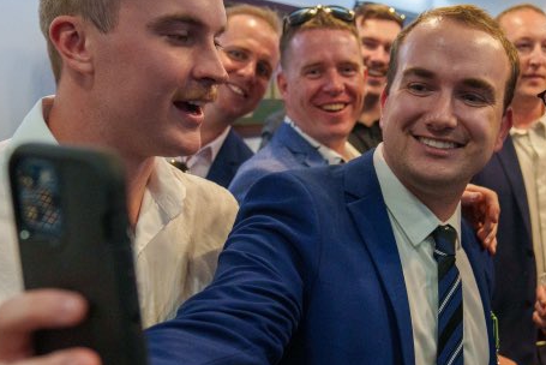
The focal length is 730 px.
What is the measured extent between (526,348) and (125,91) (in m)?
1.86

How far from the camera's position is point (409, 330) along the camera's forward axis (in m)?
1.40

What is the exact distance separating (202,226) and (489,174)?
153 cm

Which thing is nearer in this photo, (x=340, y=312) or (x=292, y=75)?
(x=340, y=312)

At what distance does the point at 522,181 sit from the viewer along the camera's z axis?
2.75 metres

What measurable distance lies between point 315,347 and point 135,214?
43 centimetres

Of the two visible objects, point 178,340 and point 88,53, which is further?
point 88,53

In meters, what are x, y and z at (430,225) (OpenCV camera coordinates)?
(0.34, 0.09, 1.54)

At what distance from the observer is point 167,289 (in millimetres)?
1473

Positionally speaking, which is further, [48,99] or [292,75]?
[292,75]

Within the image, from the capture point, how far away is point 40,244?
26.9 inches

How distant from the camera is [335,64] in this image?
2.83 metres

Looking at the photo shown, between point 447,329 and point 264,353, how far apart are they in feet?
1.59

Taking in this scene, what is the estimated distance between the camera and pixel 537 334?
2.63 meters

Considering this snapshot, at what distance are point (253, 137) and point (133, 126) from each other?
13.4 ft

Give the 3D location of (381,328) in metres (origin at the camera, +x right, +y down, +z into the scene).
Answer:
(0.21, 0.28, 1.39)

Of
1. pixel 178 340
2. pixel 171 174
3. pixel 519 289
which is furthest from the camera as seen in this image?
pixel 519 289

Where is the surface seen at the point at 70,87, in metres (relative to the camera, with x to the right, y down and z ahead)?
(-0.35, -0.17, 1.41)

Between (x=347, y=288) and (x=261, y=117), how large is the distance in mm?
4024

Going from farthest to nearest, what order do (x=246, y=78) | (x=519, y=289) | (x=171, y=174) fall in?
(x=246, y=78) → (x=519, y=289) → (x=171, y=174)

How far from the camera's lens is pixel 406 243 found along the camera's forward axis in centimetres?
154

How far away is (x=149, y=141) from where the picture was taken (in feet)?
4.52

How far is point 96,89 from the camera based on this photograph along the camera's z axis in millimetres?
1371
